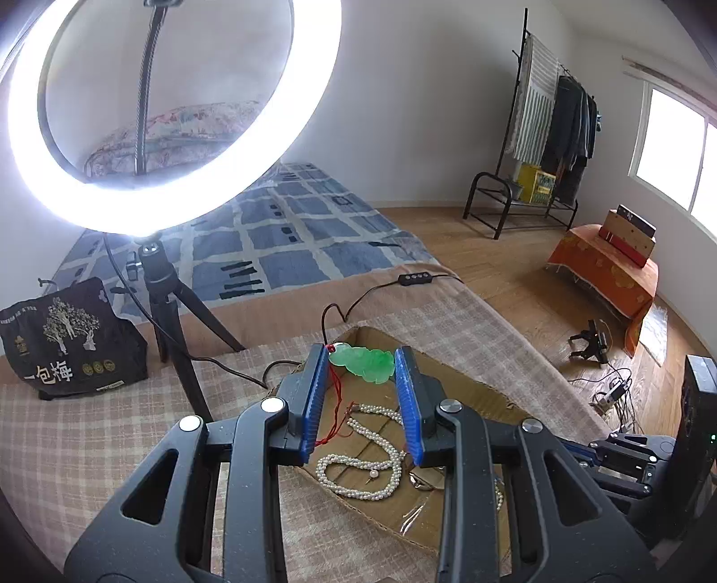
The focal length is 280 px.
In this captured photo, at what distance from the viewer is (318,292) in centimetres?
44.7

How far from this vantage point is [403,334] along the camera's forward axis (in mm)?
394

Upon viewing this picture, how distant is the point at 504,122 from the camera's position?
1730 mm

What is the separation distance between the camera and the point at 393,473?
0.717 ft

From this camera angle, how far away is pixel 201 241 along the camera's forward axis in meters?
0.574

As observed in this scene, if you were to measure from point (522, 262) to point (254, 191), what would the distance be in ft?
4.725

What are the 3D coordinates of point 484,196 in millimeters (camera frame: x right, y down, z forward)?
(1013, -705, 2005)

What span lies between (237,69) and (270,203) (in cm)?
80.3

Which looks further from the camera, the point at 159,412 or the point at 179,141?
the point at 179,141

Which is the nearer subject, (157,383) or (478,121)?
(157,383)

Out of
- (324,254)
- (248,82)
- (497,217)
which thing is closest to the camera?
(324,254)

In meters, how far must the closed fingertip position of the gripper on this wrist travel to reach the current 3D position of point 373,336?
0.187

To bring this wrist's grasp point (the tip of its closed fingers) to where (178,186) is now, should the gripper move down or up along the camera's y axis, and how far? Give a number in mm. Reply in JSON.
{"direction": "up", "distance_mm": 100}

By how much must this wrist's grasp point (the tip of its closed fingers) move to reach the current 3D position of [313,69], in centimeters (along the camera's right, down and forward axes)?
(-2.9, -17.0, 0.4)

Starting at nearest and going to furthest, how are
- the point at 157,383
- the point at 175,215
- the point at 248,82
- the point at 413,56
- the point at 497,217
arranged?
the point at 175,215, the point at 157,383, the point at 248,82, the point at 413,56, the point at 497,217

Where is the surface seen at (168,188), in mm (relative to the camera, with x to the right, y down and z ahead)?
(-129, -64, 146)

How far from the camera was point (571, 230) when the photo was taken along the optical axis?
1.211 m

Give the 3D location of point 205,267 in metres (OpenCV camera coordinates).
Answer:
(-0.309, -0.030, 0.493)

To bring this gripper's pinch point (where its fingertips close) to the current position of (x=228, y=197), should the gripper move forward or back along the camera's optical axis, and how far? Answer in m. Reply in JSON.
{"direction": "forward", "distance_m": 0.043}

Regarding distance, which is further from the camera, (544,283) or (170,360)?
(544,283)

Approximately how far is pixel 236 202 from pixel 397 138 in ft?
3.689

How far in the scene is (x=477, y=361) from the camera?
362mm

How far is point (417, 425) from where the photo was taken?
73 mm

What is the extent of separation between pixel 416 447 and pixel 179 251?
634mm

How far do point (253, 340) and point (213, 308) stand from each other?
0.309 ft

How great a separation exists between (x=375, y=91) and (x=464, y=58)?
74.6cm

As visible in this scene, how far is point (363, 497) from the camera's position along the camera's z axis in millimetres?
197
